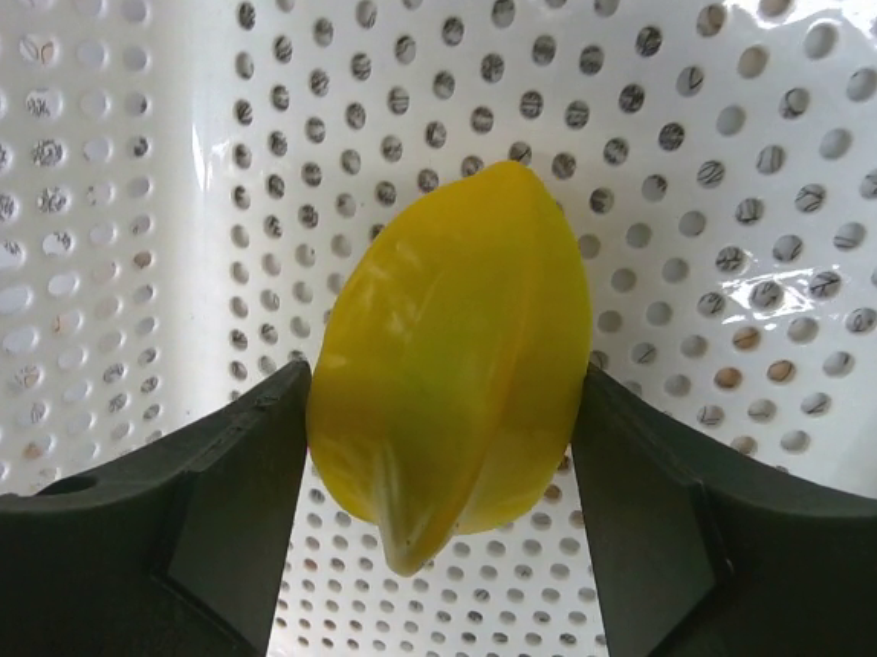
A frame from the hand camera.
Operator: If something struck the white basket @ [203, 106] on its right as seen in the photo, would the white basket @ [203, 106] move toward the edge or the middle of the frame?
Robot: The edge
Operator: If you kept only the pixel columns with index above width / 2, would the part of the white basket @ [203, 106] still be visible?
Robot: No
